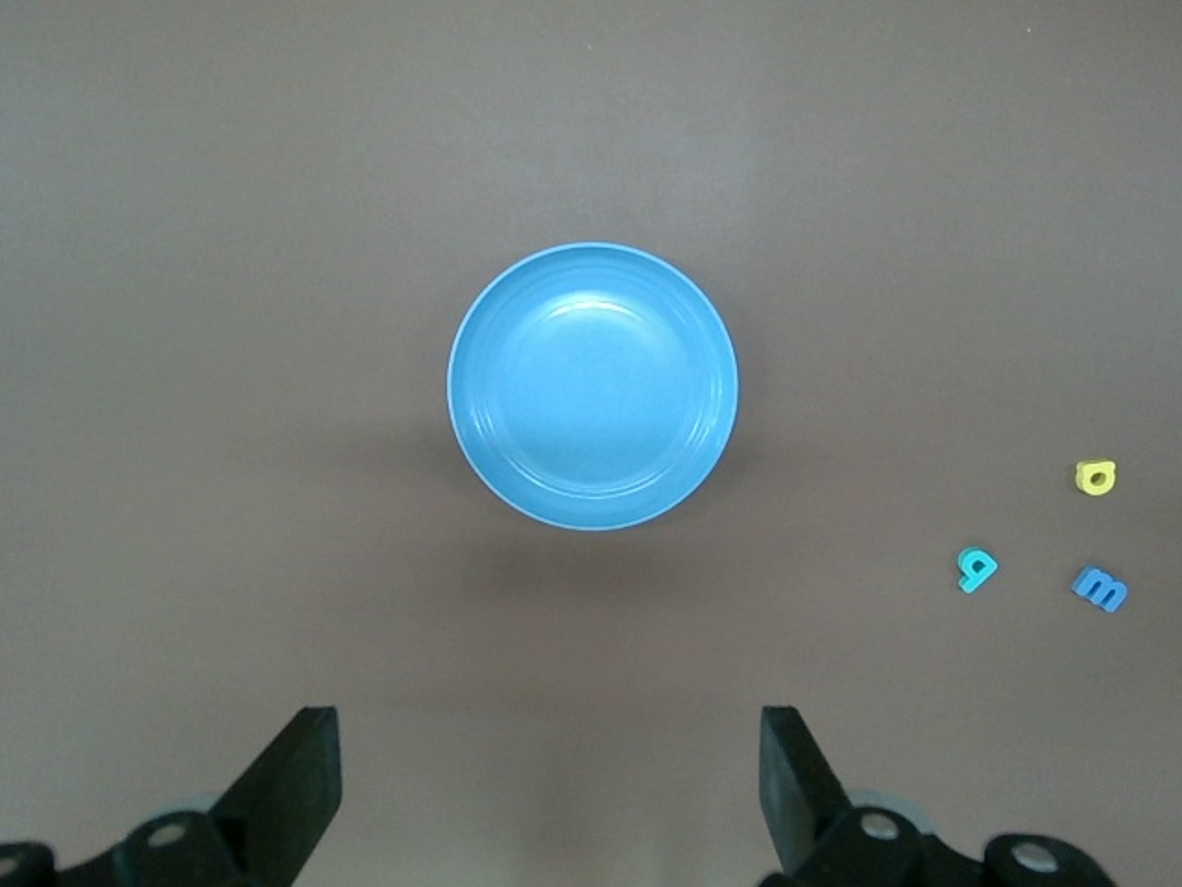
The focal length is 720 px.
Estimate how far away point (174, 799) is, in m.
0.581
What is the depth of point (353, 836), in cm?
59.0
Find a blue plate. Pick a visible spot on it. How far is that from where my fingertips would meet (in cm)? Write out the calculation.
Where the fingertips would meet: at (551, 722), depth ≈ 16.4 cm
Blue plate: at (593, 377), depth ≈ 50.7 cm
Ahead = object depth - fingertip depth = 50.7 - 16.4 = 34.3 cm
Right of the fingertips ≈ 0.8 cm
Down from the fingertips ≈ -11.4 cm
Distance = √(ahead² + right² + down²) = √(34.3² + 0.8² + (-11.4)²) = 36.2 cm
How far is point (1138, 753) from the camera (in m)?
0.572
